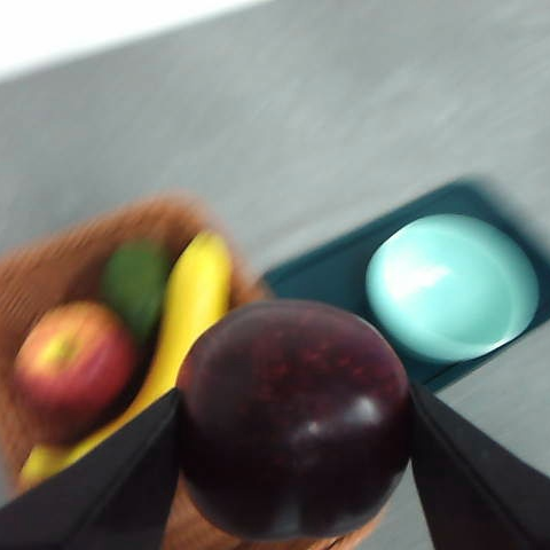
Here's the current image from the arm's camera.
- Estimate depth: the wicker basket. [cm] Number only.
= 38.5
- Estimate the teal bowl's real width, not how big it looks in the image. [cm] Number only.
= 12.1
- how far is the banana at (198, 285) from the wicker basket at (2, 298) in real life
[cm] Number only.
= 14.6
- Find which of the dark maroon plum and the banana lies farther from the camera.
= banana
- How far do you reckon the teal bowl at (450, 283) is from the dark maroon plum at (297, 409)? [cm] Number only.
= 39.8
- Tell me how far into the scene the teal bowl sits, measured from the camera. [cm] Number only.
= 47.0
